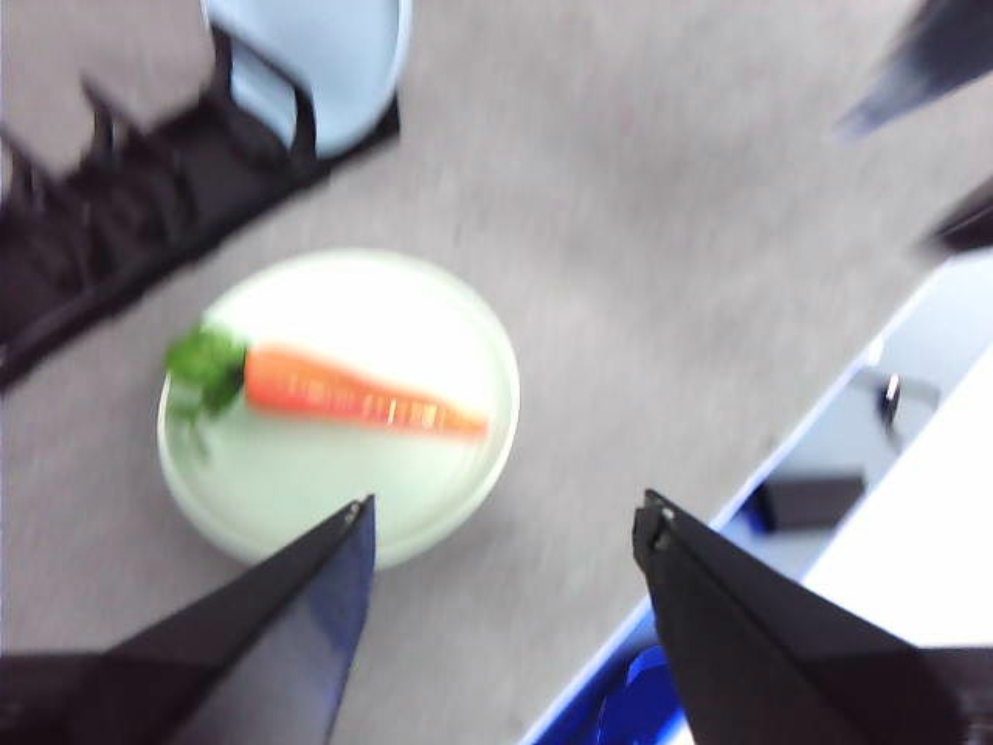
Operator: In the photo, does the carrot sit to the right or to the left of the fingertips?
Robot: left
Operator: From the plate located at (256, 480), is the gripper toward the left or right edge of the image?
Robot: right
